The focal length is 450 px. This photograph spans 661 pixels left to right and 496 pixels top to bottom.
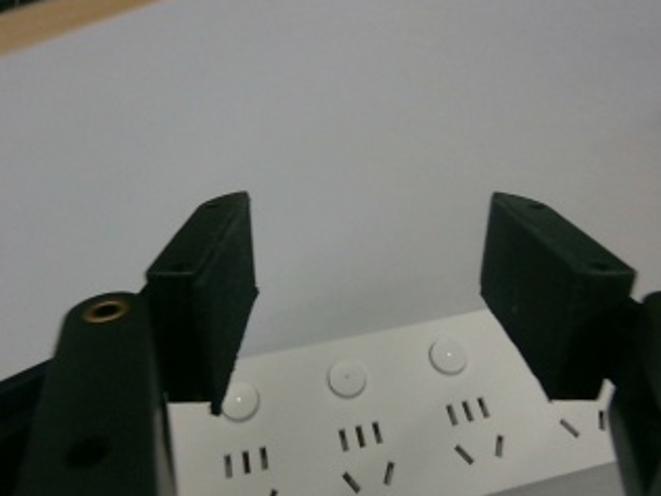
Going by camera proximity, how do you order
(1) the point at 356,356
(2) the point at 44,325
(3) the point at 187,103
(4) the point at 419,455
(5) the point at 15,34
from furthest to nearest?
(5) the point at 15,34, (3) the point at 187,103, (2) the point at 44,325, (1) the point at 356,356, (4) the point at 419,455

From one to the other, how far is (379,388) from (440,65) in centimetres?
26.8

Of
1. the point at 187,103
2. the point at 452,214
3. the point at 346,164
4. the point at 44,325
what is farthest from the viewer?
the point at 187,103

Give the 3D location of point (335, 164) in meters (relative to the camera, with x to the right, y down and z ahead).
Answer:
(0.004, -0.053, 0.288)

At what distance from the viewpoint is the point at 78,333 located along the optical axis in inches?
2.72

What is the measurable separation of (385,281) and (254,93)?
18.0 centimetres

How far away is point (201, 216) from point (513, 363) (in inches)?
5.59

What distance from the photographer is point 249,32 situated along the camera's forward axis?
1.235ft

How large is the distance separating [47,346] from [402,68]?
0.30 m

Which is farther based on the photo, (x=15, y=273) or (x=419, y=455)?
(x=15, y=273)

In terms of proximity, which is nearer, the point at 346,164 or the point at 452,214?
the point at 452,214

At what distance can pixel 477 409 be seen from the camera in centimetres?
17.2

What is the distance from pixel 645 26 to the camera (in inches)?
14.86

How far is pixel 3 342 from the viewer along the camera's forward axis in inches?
8.68

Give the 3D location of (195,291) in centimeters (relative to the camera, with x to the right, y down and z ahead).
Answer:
(-2.2, 0.7, 7.5)

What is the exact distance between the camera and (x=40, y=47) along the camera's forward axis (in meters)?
0.37

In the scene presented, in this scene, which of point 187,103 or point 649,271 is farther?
point 187,103

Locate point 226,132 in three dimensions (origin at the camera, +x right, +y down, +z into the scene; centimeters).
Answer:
(-6.9, -7.7, 30.5)

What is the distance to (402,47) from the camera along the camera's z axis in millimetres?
362

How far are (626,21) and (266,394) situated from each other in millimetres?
429

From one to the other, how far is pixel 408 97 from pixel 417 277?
0.498 feet

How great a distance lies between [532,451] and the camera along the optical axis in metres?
0.16

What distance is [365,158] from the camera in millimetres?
291
